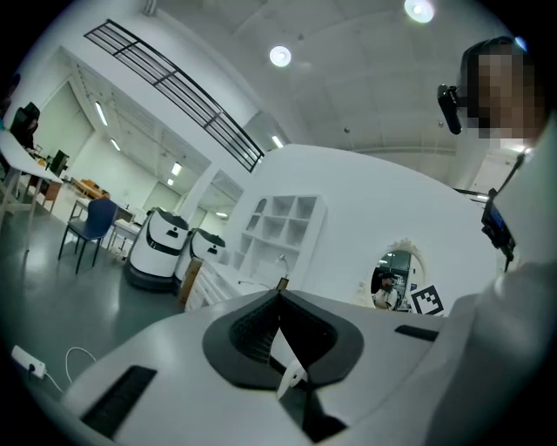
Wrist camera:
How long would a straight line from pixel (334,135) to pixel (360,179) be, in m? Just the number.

4.22

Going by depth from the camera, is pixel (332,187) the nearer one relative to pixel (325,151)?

Yep.

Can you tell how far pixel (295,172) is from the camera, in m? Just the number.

2.20

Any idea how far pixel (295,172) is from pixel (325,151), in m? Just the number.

0.64

